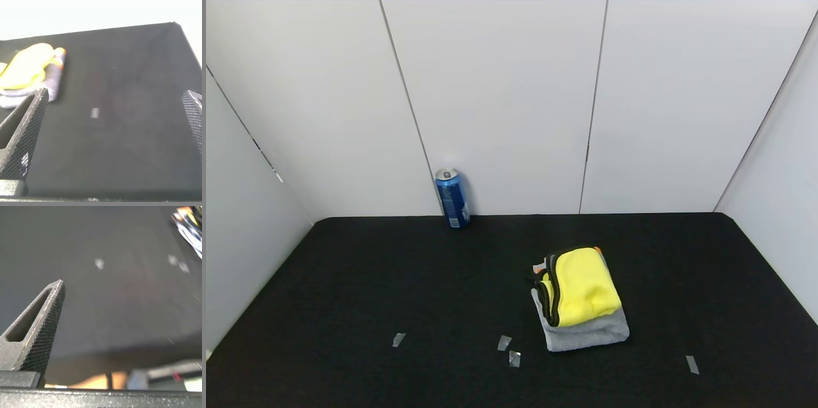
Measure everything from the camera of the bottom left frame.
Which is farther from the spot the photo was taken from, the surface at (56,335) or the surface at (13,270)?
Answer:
The surface at (13,270)
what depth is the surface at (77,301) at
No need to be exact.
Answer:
Approx. 44 centimetres
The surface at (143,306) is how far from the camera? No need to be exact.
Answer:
Approx. 43 centimetres
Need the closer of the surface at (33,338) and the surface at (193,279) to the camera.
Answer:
The surface at (33,338)
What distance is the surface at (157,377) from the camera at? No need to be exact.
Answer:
Approx. 35 centimetres
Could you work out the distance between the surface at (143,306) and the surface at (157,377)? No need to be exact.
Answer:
Approx. 16 centimetres
